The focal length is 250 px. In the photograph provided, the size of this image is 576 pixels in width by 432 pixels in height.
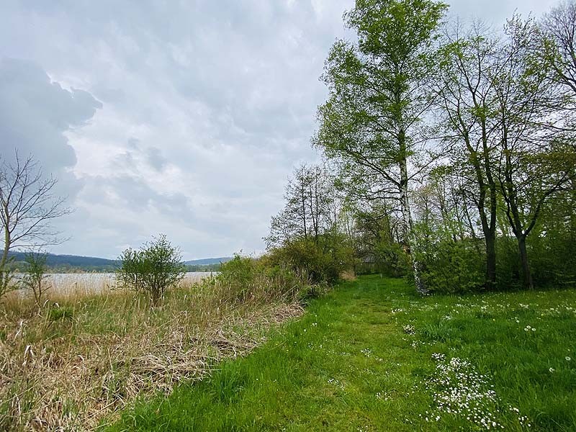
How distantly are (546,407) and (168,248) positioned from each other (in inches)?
392

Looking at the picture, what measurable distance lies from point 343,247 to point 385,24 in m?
12.6

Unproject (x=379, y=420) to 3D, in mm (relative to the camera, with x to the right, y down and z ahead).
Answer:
(953, 2119, 2582)

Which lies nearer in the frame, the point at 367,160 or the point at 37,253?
the point at 37,253

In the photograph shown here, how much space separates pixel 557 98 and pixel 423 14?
6197 millimetres

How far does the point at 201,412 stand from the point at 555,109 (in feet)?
45.0

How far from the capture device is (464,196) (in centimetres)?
1182

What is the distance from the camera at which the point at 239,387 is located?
10.5 feet

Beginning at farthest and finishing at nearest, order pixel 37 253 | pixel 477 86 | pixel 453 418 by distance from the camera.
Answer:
pixel 477 86
pixel 37 253
pixel 453 418

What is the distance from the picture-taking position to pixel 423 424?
2.44m

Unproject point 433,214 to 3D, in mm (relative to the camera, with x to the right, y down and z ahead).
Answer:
(9168, -113, 15641)

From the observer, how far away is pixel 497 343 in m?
3.96

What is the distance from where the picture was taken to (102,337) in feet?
13.6

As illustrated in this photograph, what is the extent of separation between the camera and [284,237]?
19.2 meters

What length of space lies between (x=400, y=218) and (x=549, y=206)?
9.39m

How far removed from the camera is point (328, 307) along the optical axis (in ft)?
27.3

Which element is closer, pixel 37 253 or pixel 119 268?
pixel 37 253

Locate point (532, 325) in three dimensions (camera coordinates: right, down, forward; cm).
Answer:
(459, 205, 467)

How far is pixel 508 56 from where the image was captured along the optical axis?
9984 mm

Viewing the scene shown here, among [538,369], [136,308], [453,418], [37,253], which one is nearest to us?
[453,418]

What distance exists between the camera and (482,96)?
35.4ft

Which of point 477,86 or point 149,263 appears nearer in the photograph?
point 149,263

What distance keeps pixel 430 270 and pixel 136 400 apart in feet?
35.4
